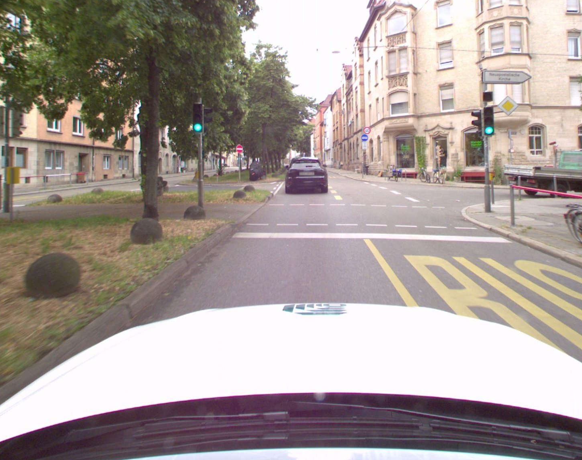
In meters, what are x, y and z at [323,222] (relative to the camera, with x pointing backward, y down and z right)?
(-9.41, -0.20, 0.80)

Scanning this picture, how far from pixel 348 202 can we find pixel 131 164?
34.5 meters

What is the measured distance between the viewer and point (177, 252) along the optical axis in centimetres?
586

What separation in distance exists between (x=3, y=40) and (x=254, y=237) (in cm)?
487

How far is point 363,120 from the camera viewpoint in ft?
141

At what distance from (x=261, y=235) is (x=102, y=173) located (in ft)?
108

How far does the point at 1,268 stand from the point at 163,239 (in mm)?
2109

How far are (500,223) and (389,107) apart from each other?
79.1ft

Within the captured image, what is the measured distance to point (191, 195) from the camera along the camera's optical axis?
15268 millimetres

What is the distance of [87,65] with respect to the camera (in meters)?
8.40

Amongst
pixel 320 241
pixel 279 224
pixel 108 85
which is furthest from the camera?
pixel 108 85

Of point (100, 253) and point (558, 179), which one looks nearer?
point (100, 253)

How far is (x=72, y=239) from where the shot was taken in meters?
6.26

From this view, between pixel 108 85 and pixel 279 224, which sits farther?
pixel 108 85

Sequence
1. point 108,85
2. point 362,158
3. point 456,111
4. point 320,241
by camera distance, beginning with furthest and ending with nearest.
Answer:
point 362,158
point 456,111
point 108,85
point 320,241

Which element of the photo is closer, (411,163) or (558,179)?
(558,179)

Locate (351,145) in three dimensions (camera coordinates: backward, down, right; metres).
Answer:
(-53.87, -11.79, 8.64)

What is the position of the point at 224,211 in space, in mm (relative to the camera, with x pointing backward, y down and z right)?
(-11243, -555, -1860)

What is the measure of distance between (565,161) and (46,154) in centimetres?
3296

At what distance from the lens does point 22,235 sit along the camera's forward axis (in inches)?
282

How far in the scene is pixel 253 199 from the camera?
14.1 meters

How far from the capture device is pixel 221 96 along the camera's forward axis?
461 inches

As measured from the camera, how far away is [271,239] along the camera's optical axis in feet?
24.9
